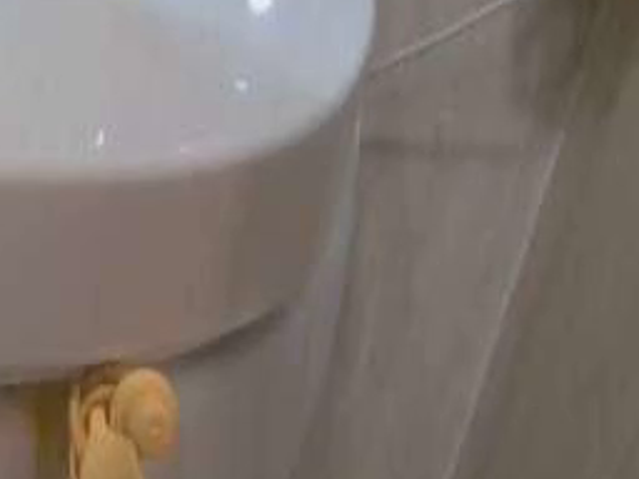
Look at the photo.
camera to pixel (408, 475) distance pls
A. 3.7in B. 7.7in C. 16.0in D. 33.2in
D.
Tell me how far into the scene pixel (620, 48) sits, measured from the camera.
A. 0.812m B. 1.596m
A.
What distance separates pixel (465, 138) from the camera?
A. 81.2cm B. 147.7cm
A.
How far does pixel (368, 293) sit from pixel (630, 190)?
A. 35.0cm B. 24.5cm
B.
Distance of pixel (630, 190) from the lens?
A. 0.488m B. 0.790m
B.
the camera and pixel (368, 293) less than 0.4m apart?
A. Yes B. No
B.
